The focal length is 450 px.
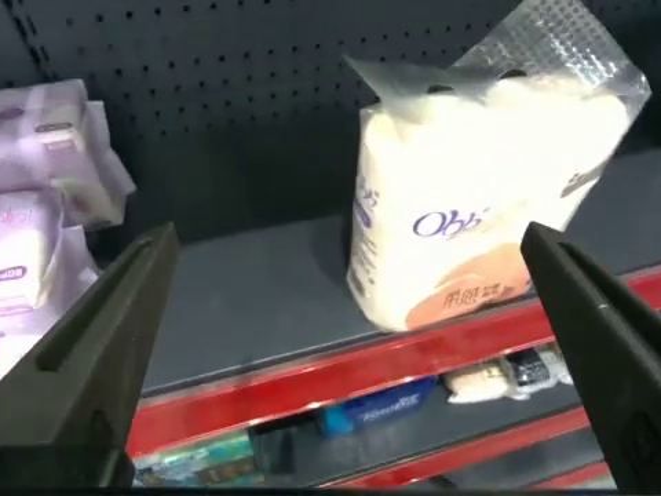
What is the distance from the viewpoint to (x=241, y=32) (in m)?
0.47

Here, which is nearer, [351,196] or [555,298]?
[555,298]

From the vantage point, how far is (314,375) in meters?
0.33

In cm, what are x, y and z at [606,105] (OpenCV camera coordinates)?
(14.5, -7.5, 24.1)

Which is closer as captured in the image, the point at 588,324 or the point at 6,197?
the point at 588,324

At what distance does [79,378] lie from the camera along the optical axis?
0.250 feet

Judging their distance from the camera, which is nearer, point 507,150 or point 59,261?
point 507,150

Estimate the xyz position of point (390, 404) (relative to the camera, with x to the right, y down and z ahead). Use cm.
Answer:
(8.3, 21.6, 62.5)

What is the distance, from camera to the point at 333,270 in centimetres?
37.9

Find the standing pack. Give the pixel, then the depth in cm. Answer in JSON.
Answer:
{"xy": [485, 193], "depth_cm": 23.0}

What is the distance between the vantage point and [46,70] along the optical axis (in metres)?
0.43

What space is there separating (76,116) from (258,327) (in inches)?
8.56

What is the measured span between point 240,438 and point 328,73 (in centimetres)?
41.3

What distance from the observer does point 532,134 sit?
22.3cm

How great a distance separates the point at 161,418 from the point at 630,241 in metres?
0.41

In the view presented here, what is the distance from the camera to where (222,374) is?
1.032 ft

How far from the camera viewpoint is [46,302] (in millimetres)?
250

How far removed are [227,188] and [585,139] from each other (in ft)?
1.03
